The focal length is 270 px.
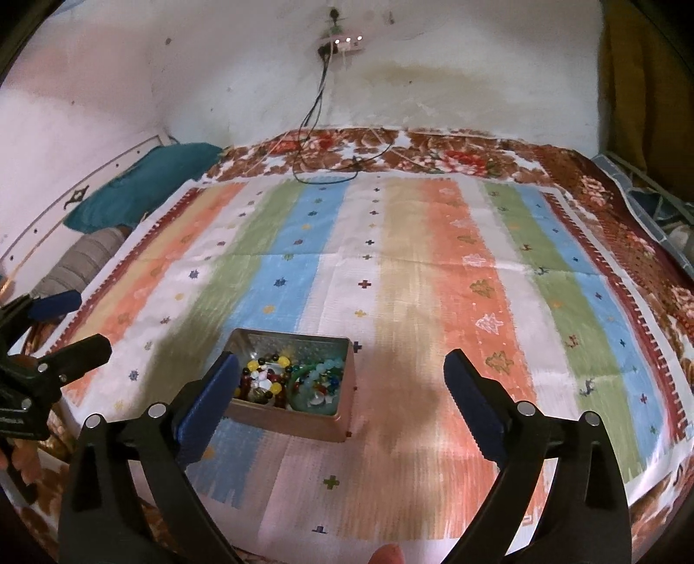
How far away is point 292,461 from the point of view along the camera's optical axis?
0.222 metres

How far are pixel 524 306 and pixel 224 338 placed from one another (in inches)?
17.99

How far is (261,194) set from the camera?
705mm

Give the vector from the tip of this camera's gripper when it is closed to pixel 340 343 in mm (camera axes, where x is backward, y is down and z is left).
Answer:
(-144, 25, 7)

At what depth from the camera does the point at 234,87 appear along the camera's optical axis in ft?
2.759

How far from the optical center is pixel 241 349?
0.965 feet

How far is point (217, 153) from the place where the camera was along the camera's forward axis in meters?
0.953

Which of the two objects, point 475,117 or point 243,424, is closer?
point 243,424

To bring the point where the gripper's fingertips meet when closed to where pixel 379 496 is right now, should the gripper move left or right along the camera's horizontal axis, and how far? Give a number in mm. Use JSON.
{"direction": "right", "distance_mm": 30}

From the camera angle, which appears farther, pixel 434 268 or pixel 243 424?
pixel 434 268

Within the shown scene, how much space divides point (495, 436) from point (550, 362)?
0.316 m

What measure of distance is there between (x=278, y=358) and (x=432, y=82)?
102.2 centimetres

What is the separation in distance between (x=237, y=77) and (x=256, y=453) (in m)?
1.254

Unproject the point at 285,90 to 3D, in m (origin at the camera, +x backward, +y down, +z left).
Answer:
(-0.844, -0.773, 0.243)

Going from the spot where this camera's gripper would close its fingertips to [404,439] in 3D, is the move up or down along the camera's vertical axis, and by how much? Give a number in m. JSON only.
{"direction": "down", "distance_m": 0.123}

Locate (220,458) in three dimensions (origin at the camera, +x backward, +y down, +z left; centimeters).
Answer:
(-22.0, 18.9, 13.5)

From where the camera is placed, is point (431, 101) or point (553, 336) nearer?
point (553, 336)

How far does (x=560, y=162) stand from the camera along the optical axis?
0.684m

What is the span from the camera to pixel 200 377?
30.3 cm

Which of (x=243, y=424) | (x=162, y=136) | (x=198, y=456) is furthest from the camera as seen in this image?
(x=162, y=136)

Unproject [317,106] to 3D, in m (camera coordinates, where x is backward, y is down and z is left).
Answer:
(-0.885, -0.700, 0.114)

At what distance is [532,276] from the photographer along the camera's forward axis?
15.55 inches

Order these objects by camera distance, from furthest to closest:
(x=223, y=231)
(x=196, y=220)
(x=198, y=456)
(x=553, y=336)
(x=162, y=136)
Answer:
(x=162, y=136), (x=196, y=220), (x=223, y=231), (x=553, y=336), (x=198, y=456)

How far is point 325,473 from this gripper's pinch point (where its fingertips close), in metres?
0.170

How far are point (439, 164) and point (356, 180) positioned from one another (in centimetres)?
28.7

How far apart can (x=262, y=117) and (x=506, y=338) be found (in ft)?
3.774

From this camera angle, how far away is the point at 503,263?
424 mm
